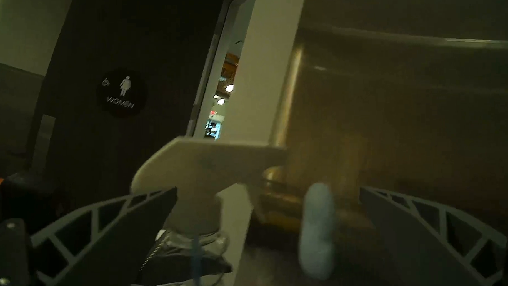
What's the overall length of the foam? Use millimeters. 70
